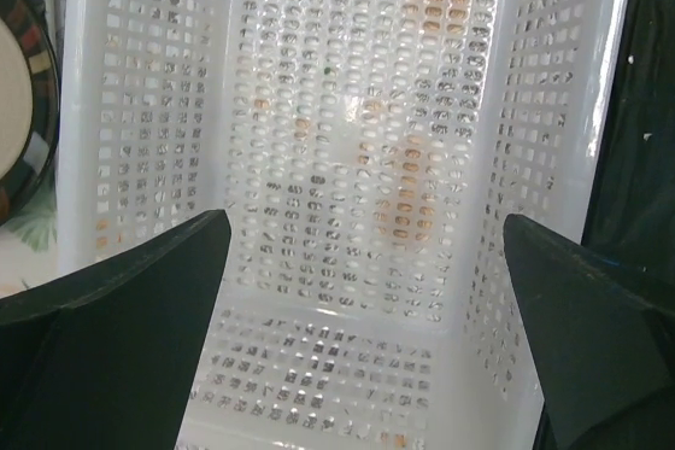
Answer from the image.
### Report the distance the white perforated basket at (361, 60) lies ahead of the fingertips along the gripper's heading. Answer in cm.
18.3 centimetres

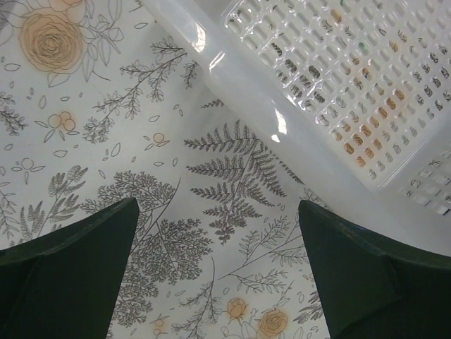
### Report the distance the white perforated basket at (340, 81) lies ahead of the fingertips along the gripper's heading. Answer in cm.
10.8 centimetres

